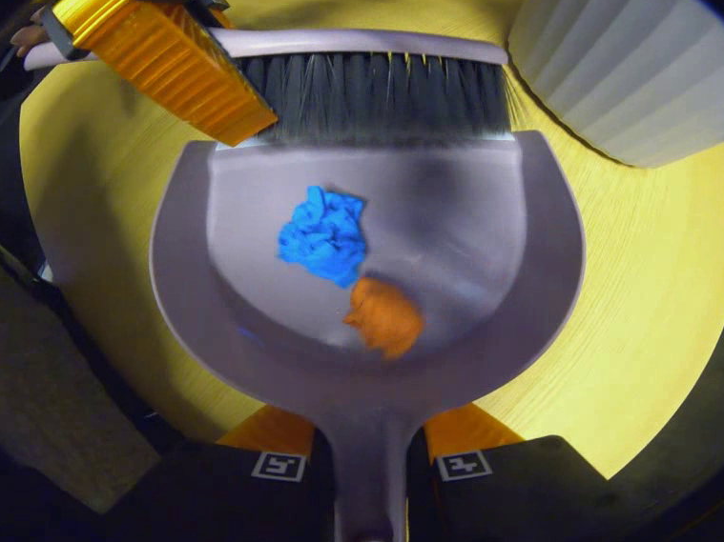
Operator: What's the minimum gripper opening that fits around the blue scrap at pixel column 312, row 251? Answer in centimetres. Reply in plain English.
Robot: The breadth of the blue scrap at pixel column 312, row 251 is about 4.3 centimetres.
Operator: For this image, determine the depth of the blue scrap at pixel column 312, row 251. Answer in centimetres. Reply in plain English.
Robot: Seen from the camera, the blue scrap at pixel column 312, row 251 lies at a depth of 15.2 centimetres.
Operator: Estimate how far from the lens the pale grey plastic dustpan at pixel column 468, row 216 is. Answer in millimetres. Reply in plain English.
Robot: The pale grey plastic dustpan at pixel column 468, row 216 has a depth from the camera of 160 millimetres.
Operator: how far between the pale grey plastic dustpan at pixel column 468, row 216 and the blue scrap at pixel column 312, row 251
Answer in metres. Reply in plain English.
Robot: The straight-line distance between the pale grey plastic dustpan at pixel column 468, row 216 and the blue scrap at pixel column 312, row 251 is 0.087 metres.
